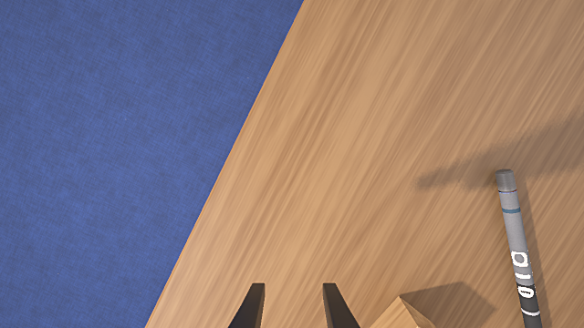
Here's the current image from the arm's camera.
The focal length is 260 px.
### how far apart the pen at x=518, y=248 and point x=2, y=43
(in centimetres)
About 129.1 cm.

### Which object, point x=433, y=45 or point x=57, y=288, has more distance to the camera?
Point x=57, y=288.

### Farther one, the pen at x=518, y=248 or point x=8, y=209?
Point x=8, y=209.

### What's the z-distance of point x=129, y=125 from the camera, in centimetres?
About 83.1 cm.

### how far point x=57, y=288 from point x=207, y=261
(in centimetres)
About 109.8 cm.

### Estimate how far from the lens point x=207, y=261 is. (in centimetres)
About 17.3 cm.

